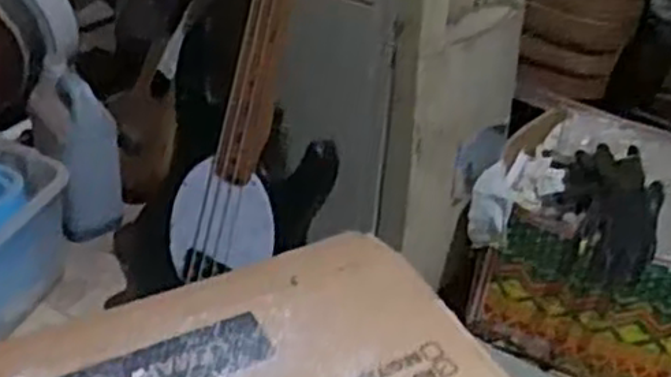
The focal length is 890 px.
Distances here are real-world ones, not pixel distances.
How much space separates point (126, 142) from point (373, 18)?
614mm

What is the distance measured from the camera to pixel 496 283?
144.8 cm

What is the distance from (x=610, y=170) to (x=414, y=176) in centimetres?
30.5

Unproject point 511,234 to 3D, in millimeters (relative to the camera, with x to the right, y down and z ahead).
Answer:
(267, 69, 1383)

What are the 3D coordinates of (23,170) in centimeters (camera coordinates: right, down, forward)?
(-53.0, -3.1, 147.6)

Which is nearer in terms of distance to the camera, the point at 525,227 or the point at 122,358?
the point at 122,358

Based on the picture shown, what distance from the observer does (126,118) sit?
172.3 cm

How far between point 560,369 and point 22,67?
3.682ft

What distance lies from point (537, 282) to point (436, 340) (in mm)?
530

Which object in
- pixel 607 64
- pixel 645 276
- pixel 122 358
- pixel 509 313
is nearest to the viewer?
pixel 122 358

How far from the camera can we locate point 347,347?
0.896 m

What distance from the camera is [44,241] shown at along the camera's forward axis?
4.677 ft

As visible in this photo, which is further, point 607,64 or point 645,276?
point 607,64

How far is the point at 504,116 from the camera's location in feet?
4.862

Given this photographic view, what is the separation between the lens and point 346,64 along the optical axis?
134.2 cm

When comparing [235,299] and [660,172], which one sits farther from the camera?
[660,172]

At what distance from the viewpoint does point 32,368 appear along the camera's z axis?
2.737 ft

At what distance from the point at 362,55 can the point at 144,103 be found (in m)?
0.579

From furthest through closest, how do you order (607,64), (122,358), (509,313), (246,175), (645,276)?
1. (607,64)
2. (509,313)
3. (645,276)
4. (246,175)
5. (122,358)

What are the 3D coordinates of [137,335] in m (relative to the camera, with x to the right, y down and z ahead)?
(-0.199, 0.148, 0.886)

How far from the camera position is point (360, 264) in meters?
0.974

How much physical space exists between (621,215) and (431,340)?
0.523m

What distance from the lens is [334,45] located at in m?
1.338
